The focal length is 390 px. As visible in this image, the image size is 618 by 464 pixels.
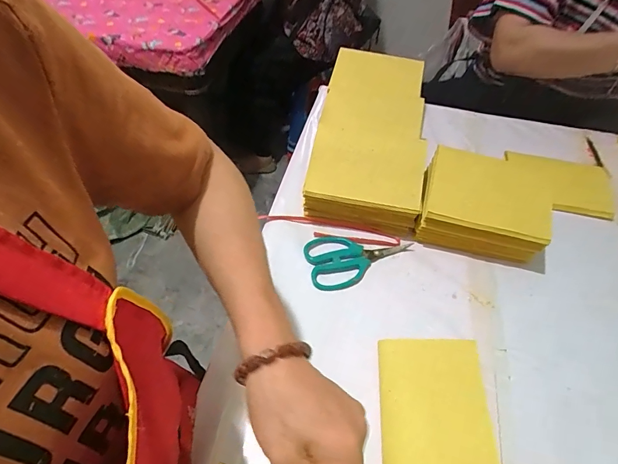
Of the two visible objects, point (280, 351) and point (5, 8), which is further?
point (280, 351)

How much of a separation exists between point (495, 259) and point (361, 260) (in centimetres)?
19.7

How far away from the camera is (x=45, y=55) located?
7.10 inches

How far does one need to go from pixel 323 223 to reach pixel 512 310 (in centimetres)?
28.4

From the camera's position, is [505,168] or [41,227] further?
[505,168]

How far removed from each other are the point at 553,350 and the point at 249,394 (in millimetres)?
423

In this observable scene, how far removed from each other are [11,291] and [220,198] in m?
0.183

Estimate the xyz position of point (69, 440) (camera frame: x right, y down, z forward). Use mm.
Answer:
(-107, 93, 173)

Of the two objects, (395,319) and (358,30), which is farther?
(358,30)

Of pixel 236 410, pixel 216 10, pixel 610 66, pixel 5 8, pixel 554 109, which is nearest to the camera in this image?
pixel 5 8

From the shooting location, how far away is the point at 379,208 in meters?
0.550

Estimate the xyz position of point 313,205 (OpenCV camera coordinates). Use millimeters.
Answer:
(6, -39, 572)

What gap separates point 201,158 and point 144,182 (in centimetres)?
5.5

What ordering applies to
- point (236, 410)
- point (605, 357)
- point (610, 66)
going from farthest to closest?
point (610, 66) → point (605, 357) → point (236, 410)

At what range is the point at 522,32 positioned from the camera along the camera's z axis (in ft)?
2.481

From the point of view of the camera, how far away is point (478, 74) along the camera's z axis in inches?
41.80

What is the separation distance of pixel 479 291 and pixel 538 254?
103 millimetres

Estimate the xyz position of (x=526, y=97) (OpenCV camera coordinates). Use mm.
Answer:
(558, -346, 992)

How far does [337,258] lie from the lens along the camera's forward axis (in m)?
0.544

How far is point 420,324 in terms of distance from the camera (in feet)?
1.634

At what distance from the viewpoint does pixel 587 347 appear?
48.5 cm

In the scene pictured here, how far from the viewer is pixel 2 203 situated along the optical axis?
0.162m

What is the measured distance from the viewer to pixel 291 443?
0.221 metres
